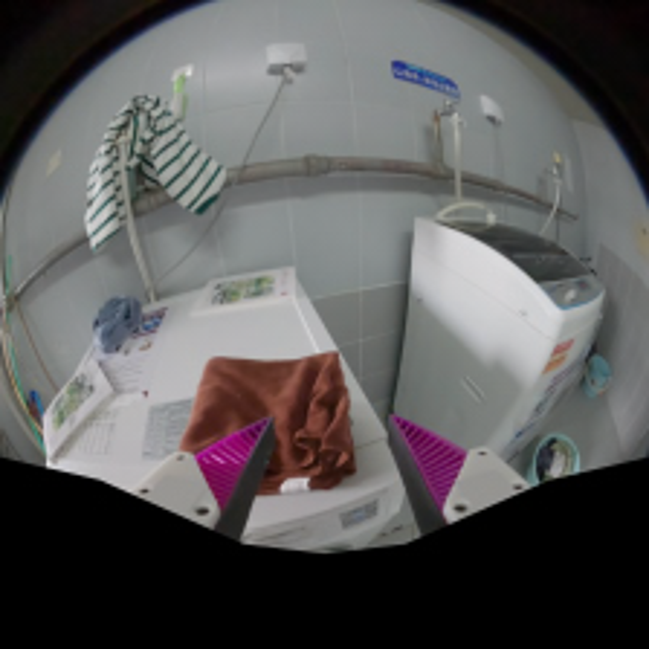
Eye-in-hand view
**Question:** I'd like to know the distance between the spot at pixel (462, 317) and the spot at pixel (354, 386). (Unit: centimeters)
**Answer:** 35.8 cm

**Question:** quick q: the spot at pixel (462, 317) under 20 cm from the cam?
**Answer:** no

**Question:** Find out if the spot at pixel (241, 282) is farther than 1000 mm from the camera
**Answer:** no

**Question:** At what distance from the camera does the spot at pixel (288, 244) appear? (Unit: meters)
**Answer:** 0.658 m

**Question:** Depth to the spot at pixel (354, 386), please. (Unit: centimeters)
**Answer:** 31.1 cm

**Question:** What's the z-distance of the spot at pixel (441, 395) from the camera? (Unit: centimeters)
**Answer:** 64.1 cm

